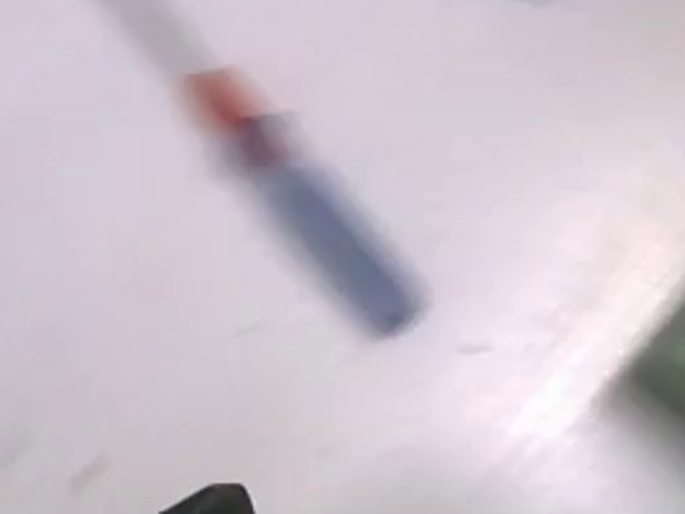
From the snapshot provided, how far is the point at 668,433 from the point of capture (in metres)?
0.309

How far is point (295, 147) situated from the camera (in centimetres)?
34.8

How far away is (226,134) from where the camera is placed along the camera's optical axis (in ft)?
1.153

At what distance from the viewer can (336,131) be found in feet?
1.141

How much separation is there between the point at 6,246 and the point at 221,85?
0.088 metres

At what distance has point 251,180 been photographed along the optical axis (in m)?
0.347

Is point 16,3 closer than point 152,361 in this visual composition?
No

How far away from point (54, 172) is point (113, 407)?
81mm

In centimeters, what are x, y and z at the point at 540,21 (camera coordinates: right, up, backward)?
(6.8, 8.0, -34.8)

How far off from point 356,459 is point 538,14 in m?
0.163

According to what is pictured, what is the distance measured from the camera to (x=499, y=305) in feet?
1.072

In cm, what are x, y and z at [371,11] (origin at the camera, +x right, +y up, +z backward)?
(1.2, 8.2, -35.6)

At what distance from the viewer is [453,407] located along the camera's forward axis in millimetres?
321

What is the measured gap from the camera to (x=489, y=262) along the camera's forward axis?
33.1cm

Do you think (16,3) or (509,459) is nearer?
(509,459)

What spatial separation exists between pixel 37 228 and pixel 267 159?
79 millimetres

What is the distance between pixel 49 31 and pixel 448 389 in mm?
181

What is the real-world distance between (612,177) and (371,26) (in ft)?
0.316

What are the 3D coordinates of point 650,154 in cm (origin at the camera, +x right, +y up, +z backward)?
(10.4, 3.5, -33.2)

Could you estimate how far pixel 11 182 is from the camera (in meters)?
0.358
